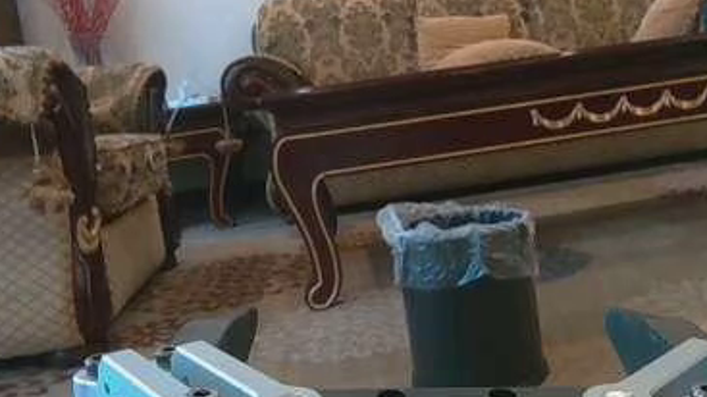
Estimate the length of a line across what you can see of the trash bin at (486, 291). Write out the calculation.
Actual size ≈ 20.2 cm
Edge pixels: (405, 300), (534, 286)
Apparent size = √((534 - 405)² + (300 - 286)²) = 130 px
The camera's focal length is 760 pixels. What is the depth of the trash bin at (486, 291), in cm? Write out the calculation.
Depth = focal length · actual size / apparent size = 760 · 20.2 / 130 = 118.1 cm
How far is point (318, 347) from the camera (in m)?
1.51
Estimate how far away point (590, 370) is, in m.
1.22
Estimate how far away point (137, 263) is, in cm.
204.3
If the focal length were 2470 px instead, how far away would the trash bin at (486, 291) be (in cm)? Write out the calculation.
Depth = focal length · actual size / apparent size = 2470 · 20.2 / 130 = 383.8 cm
